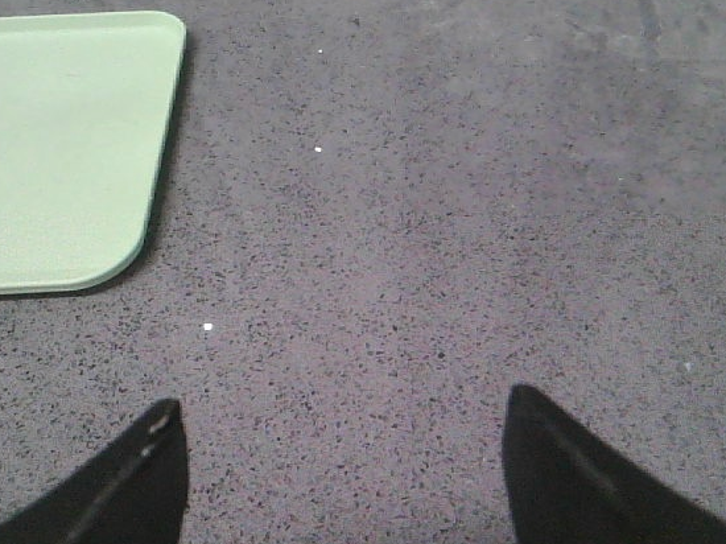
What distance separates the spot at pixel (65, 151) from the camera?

40.6 cm.

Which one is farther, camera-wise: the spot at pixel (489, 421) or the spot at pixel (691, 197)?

The spot at pixel (691, 197).

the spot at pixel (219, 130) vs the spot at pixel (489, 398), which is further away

The spot at pixel (219, 130).

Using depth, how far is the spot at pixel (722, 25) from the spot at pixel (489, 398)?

36.5 cm.

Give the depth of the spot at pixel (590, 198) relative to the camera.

37.6 cm.

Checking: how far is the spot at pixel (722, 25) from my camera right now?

48.5 cm.

